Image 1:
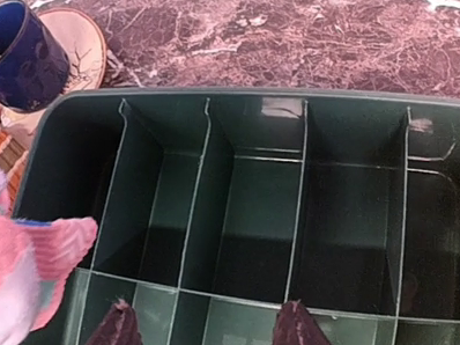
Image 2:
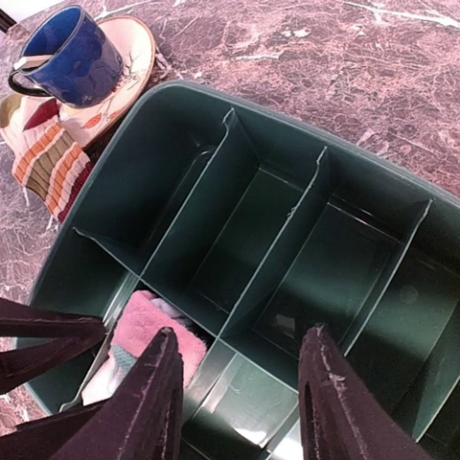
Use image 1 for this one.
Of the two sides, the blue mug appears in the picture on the left.
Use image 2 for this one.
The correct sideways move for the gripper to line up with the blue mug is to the left.
